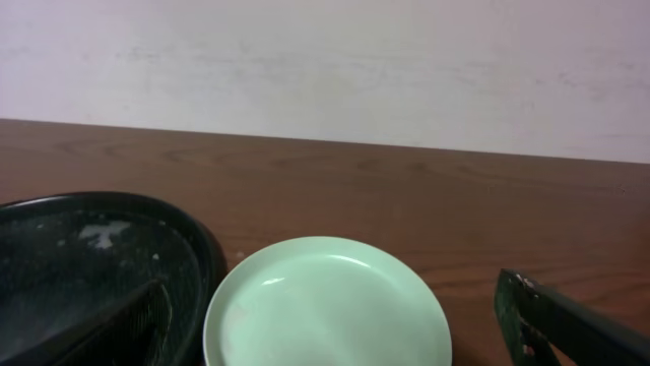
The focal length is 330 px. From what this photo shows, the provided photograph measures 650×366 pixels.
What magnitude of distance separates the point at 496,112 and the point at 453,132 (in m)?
0.077

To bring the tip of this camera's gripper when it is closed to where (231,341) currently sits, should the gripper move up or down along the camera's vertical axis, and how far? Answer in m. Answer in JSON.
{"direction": "down", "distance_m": 0.087}

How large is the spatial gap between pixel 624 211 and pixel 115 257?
2.114 ft

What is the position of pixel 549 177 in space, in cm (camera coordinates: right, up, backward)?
(37.2, 0.7, -53.3)

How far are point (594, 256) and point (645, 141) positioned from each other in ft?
1.167

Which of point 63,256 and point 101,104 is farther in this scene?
point 101,104

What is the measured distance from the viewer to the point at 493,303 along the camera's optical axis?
30.6cm

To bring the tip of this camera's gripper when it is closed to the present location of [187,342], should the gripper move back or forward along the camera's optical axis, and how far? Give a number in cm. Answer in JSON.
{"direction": "forward", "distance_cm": 15.6}

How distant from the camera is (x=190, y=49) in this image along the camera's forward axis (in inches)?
22.61

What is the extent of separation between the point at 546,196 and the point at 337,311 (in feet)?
1.266

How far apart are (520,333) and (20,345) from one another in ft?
1.118

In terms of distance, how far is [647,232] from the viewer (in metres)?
0.413

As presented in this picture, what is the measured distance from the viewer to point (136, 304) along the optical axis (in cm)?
8.1

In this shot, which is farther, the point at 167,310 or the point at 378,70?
the point at 378,70

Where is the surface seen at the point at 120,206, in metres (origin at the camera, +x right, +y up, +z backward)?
(-0.248, -0.031, -0.403)

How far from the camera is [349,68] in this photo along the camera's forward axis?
563 mm

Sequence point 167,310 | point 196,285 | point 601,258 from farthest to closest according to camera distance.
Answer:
point 601,258 → point 196,285 → point 167,310

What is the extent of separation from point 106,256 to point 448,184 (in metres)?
0.453

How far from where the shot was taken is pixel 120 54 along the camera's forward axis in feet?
1.942

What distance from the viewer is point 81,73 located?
2.027 feet

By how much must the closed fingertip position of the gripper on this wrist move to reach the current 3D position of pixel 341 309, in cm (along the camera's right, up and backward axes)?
(1.7, -7.6, -19.0)

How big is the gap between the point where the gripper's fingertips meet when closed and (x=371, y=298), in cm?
21.7

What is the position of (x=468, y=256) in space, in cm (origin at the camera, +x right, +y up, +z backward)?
(16.2, -8.3, -36.3)

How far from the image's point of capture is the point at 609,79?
525 mm

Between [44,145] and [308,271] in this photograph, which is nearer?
[308,271]

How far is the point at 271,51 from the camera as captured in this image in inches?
22.12

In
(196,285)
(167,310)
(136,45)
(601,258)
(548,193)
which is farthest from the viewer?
(136,45)
